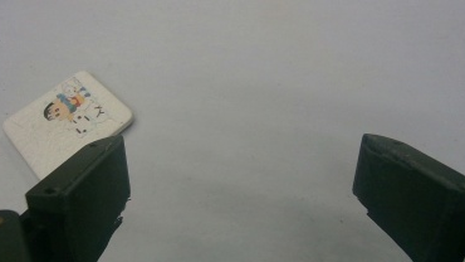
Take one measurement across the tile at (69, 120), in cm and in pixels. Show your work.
True size: about 5.8 cm
Opposite edges: (22, 153), (110, 93)
Size in the image = sqrt((110 - 22)^2 + (153 - 93)^2) = 107 px
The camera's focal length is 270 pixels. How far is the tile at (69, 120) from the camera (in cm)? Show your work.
Distance = focal length * true size / size in the image = 270 * 5.8 / 107 = 14.6 cm
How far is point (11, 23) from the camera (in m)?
0.212
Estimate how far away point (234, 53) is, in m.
0.180
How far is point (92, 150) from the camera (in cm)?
8.3
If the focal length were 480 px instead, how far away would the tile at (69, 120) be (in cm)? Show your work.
Distance = focal length * true size / size in the image = 480 * 5.8 / 107 = 26.0 cm
